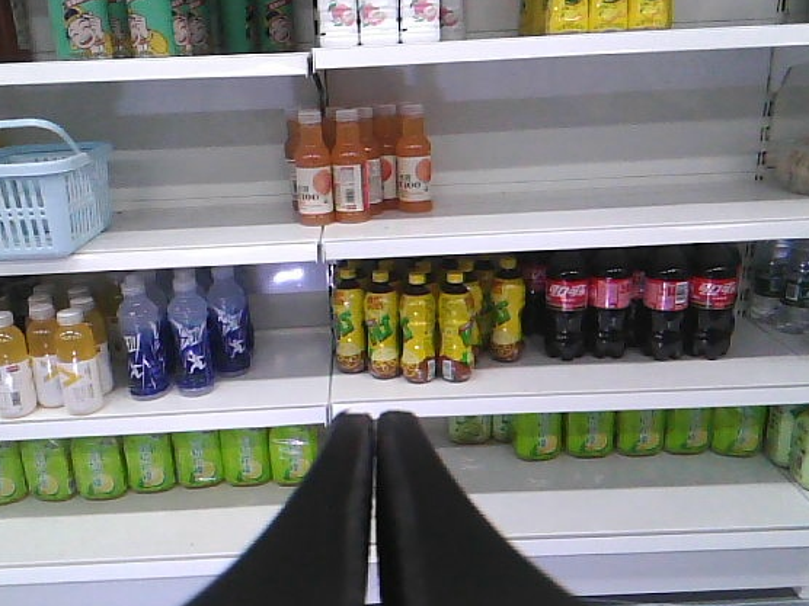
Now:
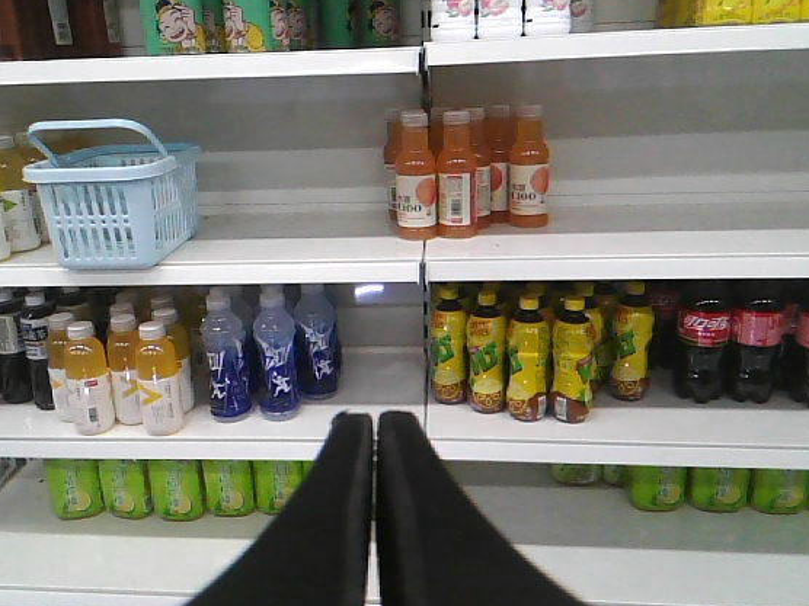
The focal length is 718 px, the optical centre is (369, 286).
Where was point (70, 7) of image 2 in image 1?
out of view
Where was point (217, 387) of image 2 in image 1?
[135, 367]
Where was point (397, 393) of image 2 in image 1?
[305, 366]
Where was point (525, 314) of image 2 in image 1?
[414, 288]
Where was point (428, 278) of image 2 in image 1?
[326, 257]
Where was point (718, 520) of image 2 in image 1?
[589, 465]
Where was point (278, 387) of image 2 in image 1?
[193, 365]
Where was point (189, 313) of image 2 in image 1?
[106, 302]
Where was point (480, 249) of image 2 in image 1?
[373, 231]
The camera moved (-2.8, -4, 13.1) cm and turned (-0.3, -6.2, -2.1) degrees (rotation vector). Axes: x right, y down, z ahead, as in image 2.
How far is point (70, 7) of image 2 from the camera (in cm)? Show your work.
Match in image 1: out of view, so can't triangulate
Depth ≈ 122.5 cm
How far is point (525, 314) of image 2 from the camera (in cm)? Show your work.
Match in image 1: (414, 288)
Lens distortion: small
Corrected for the turn = (414, 288) rotated by (0.3, 6.2, 2.1) degrees = (493, 287)
Parallax in x = 493 − 525 = -32 px
Pixels from centre = 493 − 369 = 124 px
Depth = (focal length × move right − pixels from centre × move ahead) ÷ parallax = (718 × (-2.8) − 124 × 13.1) ÷ (-32) = (-2010.4 − 1624.4) ÷ (-32) = -3634.8 ÷ (-32) = 113.6 cm
